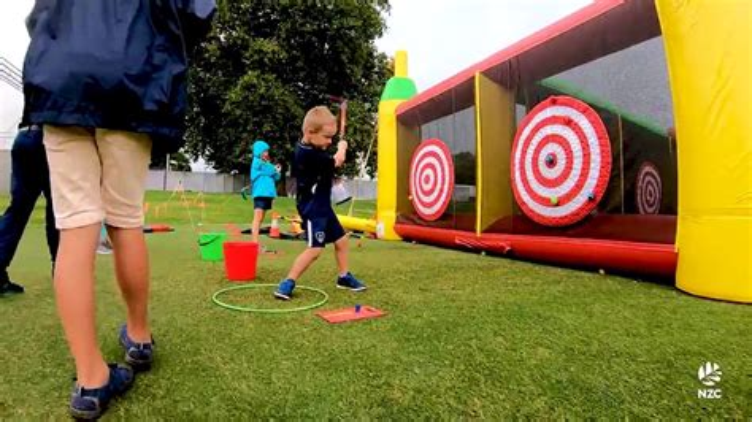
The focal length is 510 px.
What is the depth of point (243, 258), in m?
3.551
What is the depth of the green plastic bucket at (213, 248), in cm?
455.1
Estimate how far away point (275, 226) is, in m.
7.426
